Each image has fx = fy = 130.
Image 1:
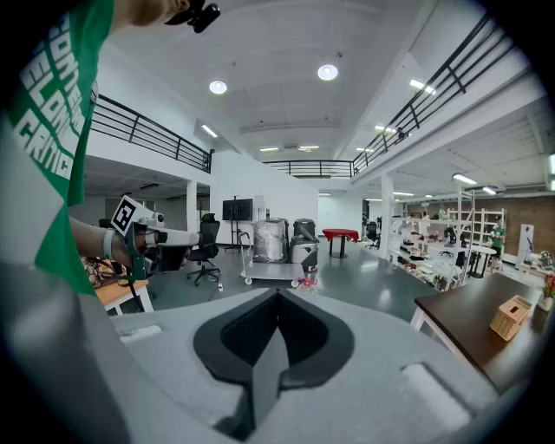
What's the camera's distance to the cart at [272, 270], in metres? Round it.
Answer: 2.3
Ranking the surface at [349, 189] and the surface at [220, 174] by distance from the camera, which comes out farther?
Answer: surface at [349, 189]
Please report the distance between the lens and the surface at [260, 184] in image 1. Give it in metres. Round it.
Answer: 4.3
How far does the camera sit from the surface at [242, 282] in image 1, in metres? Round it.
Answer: 2.2
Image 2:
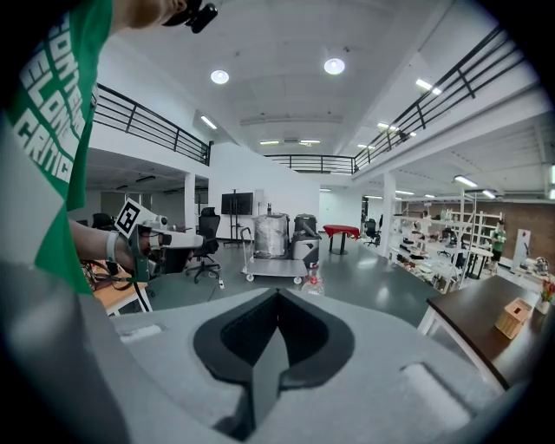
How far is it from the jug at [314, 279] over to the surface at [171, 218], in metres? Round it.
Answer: 9.0
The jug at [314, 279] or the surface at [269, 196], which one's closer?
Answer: jug at [314, 279]
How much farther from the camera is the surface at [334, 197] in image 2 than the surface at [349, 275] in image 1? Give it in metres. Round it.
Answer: 4.0
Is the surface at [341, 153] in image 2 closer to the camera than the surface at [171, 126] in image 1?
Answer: No
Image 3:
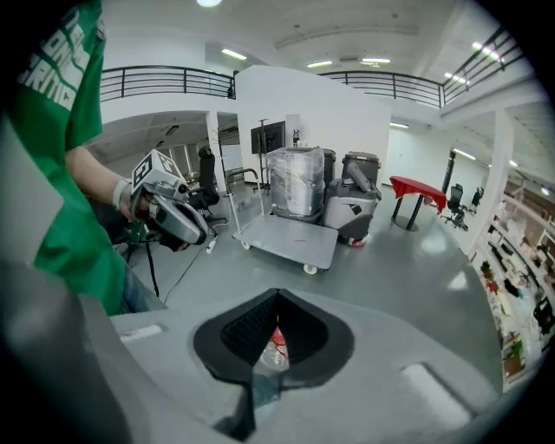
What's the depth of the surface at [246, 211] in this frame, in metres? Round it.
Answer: 1.5
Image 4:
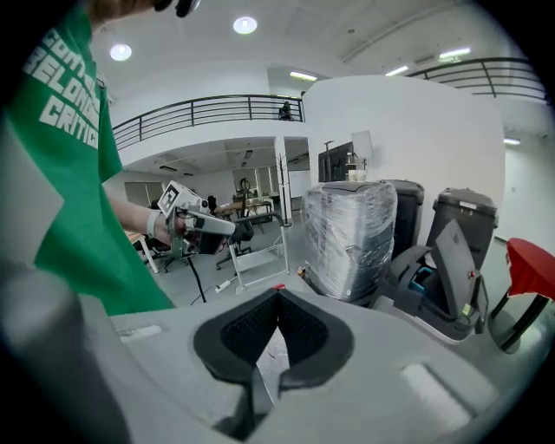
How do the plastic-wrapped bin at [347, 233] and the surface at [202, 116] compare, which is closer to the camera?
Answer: plastic-wrapped bin at [347, 233]
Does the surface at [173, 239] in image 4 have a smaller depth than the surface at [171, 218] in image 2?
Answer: Yes
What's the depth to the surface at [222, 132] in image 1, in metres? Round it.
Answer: 5.2
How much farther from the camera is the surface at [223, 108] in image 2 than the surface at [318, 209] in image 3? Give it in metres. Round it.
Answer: 2.8
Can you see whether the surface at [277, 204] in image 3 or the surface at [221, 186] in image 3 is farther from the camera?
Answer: surface at [221, 186] in image 3
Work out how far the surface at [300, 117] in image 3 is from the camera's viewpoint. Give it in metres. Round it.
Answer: 2.4
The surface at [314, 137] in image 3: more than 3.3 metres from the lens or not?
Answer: No
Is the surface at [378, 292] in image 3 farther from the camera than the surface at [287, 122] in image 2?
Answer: No
